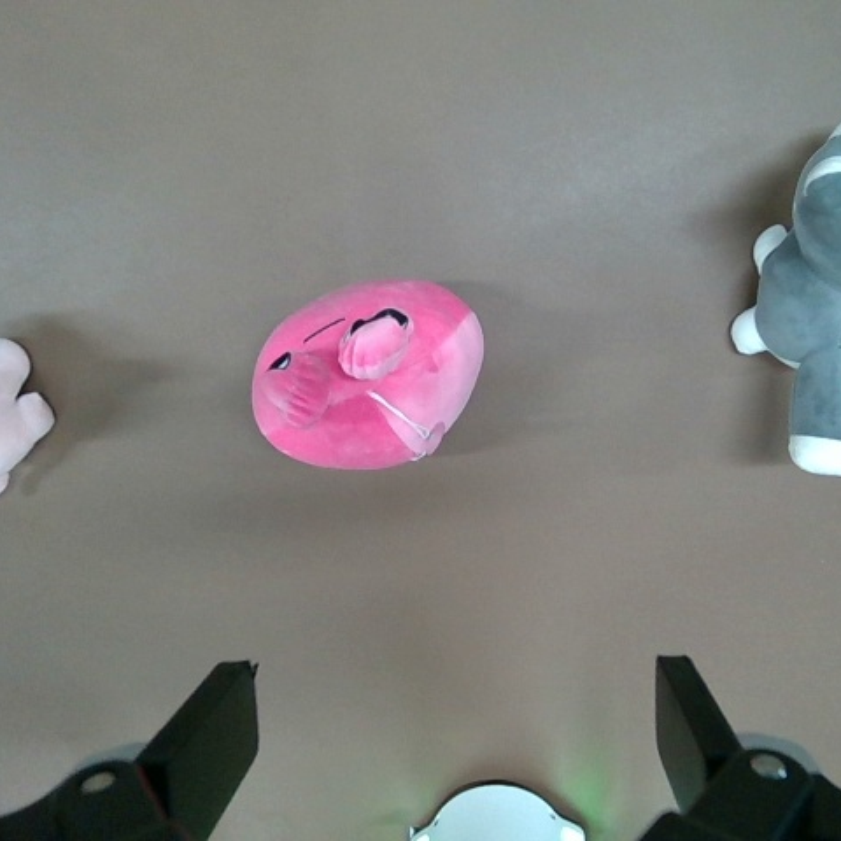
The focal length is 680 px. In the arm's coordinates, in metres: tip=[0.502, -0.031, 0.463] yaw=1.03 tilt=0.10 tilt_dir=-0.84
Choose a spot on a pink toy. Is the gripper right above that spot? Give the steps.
Pink toy: at (363, 377)
Going straight down, the gripper lands at: (500, 378)
Gap right in the image ~ -0.083 m
Gap up in the image ~ 0.029 m
Image right, in the arm's axes = (cos(yaw), sin(yaw)) = (cos(1.03), sin(1.03)) = (0.515, 0.857)
Image up, in the arm's axes = (-sin(yaw), cos(yaw)) = (-0.857, 0.515)
Move = gap right * image right + gap up * image up = -0.083 * (0.515, 0.857) + 0.029 * (-0.857, 0.515) = (-0.068, -0.056) m
Goal = tip + move = (0.502, -0.031) + (-0.068, -0.056) = (0.434, -0.087) m
Distance to move = sqrt((-0.068)**2 + (-0.056)**2) = 0.088 m
Lined up (within 0.02 m)? 0.088 >= 0.02, so no
